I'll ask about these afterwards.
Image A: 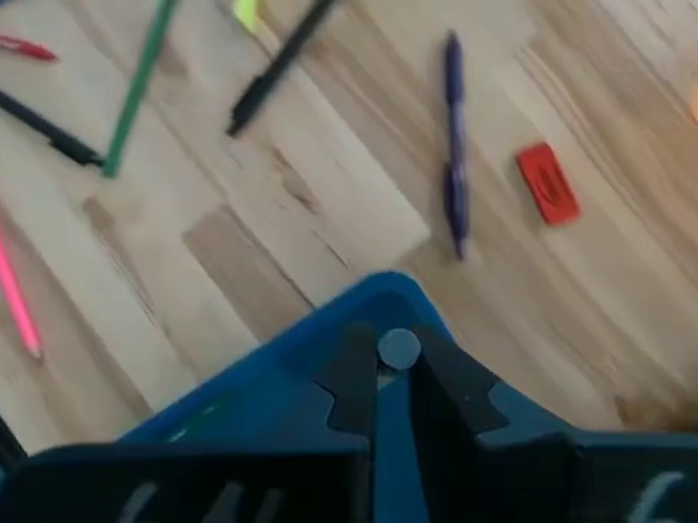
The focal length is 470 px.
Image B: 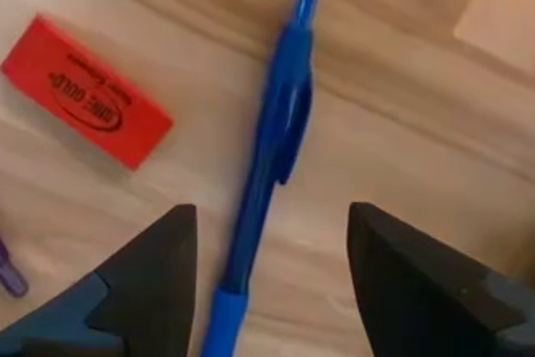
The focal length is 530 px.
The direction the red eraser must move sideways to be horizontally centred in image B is right.
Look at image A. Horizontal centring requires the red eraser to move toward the left.
